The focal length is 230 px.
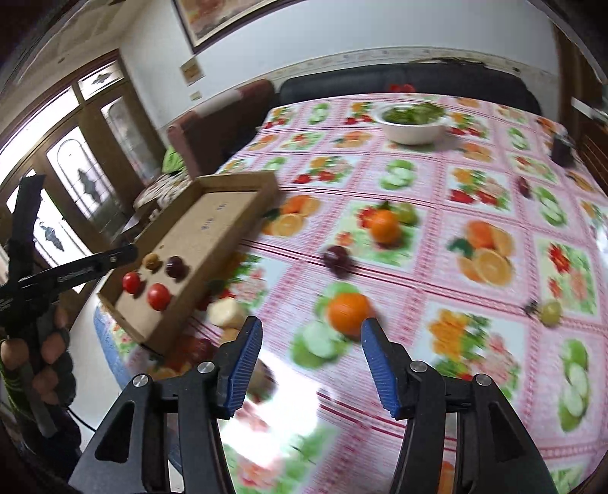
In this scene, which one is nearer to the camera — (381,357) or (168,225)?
(381,357)

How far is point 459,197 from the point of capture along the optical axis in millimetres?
250

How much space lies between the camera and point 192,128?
111.3cm

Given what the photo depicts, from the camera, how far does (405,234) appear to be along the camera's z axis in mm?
236

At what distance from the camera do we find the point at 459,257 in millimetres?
198

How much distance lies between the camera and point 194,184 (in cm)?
41.5

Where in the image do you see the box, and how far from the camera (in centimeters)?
(178,304), 21.1 centimeters

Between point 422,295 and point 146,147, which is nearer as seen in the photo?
point 422,295

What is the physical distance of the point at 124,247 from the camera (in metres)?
0.179

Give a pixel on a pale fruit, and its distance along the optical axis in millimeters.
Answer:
[225, 311], 198 millimeters

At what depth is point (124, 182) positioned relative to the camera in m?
2.221

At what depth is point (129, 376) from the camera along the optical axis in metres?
0.191

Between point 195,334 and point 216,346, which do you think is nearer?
point 216,346

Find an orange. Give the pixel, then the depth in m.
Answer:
[347, 313], 0.167 m

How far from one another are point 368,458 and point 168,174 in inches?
115.31

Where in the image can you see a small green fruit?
(550, 311)

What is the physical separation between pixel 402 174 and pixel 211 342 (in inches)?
12.91

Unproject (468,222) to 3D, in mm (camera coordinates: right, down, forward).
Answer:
(181, -45, 221)

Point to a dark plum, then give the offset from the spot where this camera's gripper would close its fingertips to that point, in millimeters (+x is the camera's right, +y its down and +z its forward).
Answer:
[336, 258], offset (23, -39, 87)

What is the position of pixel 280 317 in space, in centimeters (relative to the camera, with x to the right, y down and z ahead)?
(-2.7, 5.2, 21.1)

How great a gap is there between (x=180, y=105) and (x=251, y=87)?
1.417m

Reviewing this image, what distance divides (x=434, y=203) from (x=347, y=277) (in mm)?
148
